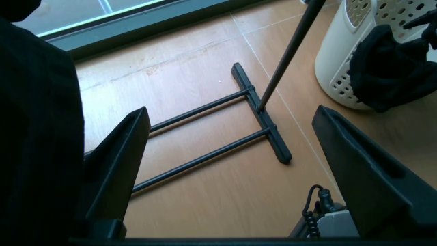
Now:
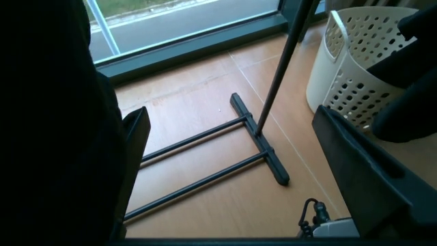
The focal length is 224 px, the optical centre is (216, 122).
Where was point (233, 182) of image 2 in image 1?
[233, 160]
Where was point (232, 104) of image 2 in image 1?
[233, 75]
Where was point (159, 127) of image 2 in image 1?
[154, 98]
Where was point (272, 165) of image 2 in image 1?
[274, 143]
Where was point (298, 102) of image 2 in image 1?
[305, 75]
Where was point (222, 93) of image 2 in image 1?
[223, 62]
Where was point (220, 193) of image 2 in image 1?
[219, 171]
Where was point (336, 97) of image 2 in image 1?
[349, 72]
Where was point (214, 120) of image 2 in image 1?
[213, 93]
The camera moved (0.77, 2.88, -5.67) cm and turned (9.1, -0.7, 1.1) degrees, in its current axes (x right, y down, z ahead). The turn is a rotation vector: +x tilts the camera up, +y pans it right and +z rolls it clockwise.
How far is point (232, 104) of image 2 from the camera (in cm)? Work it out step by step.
In image 1: (233, 75)
Lens distortion: small
Without the rotation = (233, 75) rotated by (-9.1, 0.7, -1.1) degrees = (235, 111)
Disparity in y = 111 − 104 = 7 px, too small to triangulate
Estimated depth ≈ 83.8 cm
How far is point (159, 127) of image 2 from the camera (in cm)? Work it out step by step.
In image 1: (154, 98)
Lens distortion: small
Without the rotation = (154, 98) rotated by (-9.1, 0.7, -1.1) degrees = (157, 135)
Disparity in y = 135 − 127 = 8 px, too small to triangulate
Estimated depth ≈ 79.6 cm
